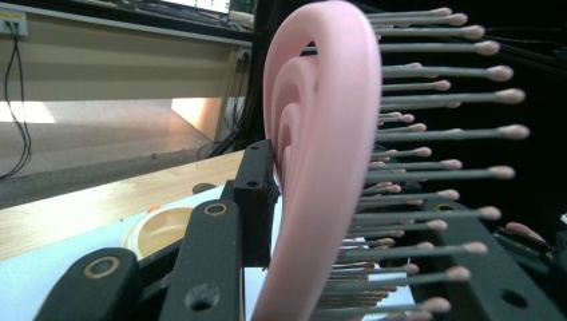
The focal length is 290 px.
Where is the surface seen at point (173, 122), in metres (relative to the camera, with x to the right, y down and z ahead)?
(-0.786, -0.270, 2.088)

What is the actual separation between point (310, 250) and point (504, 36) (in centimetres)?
126.2

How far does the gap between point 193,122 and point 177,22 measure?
1110 millimetres

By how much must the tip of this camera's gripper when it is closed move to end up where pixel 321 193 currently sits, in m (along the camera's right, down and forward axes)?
(-0.004, -0.001, -0.064)

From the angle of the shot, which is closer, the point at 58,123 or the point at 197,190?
the point at 197,190

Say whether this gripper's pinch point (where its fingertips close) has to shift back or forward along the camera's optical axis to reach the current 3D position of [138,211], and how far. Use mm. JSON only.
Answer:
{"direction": "forward", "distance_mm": 290}

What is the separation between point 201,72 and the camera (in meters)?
1.698

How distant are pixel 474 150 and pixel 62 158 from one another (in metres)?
1.823

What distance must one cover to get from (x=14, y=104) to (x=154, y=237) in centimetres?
149.7

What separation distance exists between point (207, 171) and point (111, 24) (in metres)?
1.097

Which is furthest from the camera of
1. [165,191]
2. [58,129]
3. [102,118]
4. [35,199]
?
[102,118]

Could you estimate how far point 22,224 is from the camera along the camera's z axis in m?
0.339

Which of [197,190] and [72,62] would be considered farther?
[72,62]

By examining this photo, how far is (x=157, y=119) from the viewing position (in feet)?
6.747

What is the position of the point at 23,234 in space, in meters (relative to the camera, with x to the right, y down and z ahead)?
(-0.294, 0.085, 0.327)

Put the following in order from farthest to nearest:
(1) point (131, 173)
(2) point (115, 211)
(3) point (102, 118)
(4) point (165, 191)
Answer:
(3) point (102, 118) → (1) point (131, 173) → (4) point (165, 191) → (2) point (115, 211)

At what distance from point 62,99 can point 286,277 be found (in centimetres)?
157.4

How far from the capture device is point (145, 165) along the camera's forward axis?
157.2 centimetres

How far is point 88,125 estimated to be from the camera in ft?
5.726

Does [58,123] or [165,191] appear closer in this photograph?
[165,191]

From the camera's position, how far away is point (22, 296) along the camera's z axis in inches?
10.16

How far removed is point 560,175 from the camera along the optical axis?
0.915m

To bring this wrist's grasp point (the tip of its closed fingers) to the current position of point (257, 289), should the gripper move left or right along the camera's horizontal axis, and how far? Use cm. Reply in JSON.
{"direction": "left", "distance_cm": 3.9}

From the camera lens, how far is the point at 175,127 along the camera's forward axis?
6.672ft

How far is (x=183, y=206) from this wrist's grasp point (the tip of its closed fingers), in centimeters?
19.4

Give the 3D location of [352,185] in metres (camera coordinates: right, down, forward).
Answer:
(0.012, 0.004, 0.048)

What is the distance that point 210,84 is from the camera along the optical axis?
5.874 feet
